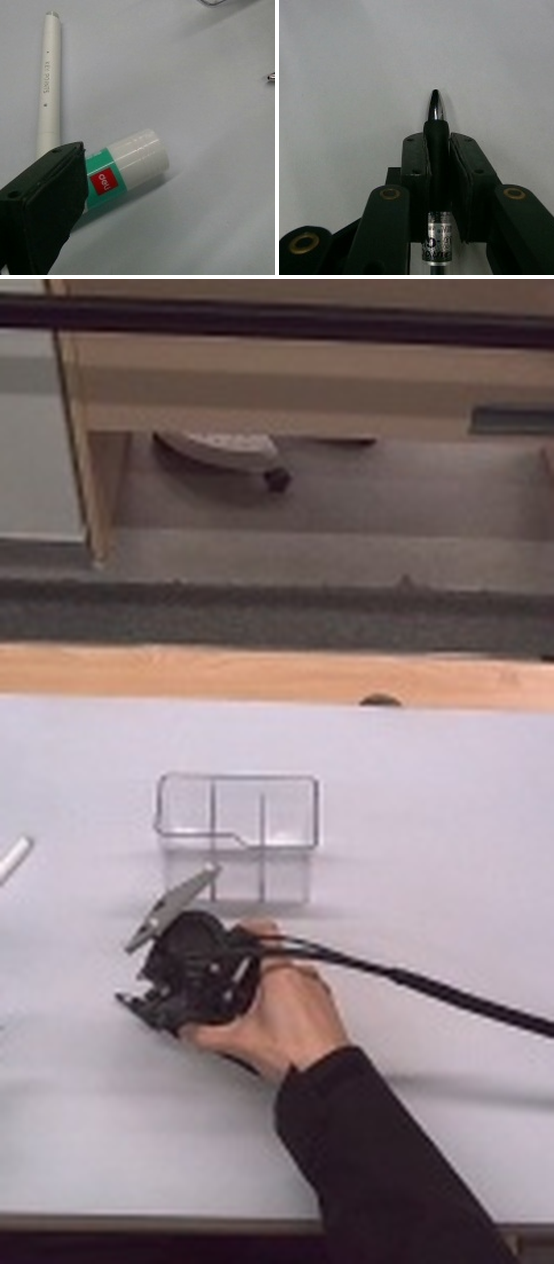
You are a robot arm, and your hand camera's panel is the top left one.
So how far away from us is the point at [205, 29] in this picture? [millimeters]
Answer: 212 mm
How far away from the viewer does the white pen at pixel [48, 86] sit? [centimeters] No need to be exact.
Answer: 17 cm
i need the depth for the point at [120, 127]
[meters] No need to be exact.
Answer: 0.16 m
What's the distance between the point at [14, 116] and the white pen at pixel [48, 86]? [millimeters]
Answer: 30 mm
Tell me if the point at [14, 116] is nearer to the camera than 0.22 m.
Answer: Yes
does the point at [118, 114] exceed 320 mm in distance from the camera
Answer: No
